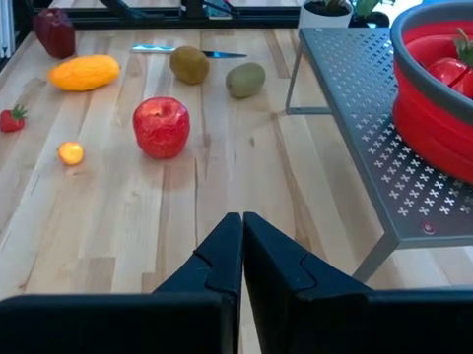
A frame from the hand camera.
What is the real-world size of the fruit at <89, 72> at its longest? Tell me briefly.
Answer: 0.108 m, roughly.
The red apple width? Tell me briefly.
Answer: 0.070 m, roughly.
What's the as-the-crow-flies distance from the strawberry at <13, 117> to the grey perforated rack at <438, 212>? Answer in a sentence.
Answer: They're about 0.540 m apart.
Test: the fruit at <89, 72> width greater than 0.1 m?
Answer: no
Please estimate how far the red apple at <162, 114> lies from the fruit at <89, 72>. Tell me briefly.
Answer: ~0.208 m
